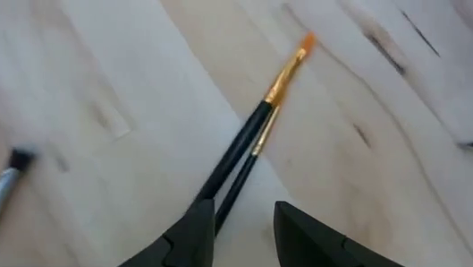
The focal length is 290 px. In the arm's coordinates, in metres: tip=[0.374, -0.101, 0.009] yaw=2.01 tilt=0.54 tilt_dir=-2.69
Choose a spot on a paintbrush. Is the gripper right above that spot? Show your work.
Paintbrush: pixel (264, 109)
Where the gripper would land: (241, 212)
Offset right in the picture ≈ 0.011 m
Offset up in the picture ≈ 0.048 m
Picture right, in the arm's axes = (cos(yaw), sin(yaw)) = (cos(2.01), sin(2.01)) = (-0.425, 0.905)
Picture up, in the arm's axes = (-sin(yaw), cos(yaw)) = (-0.905, -0.425)
Move = offset right × picture right + offset up × picture up = 0.011 × (-0.425, 0.905) + 0.048 × (-0.905, -0.425) = (-0.048, -0.010) m
Goal = tip + move = (0.374, -0.101) + (-0.048, -0.010) = (0.326, -0.111) m
Distance to move = √((-0.048)² + (-0.010)²) = 0.049 m
Lined up (within 0.02 m)? 0.049 ≥ 0.02, so no
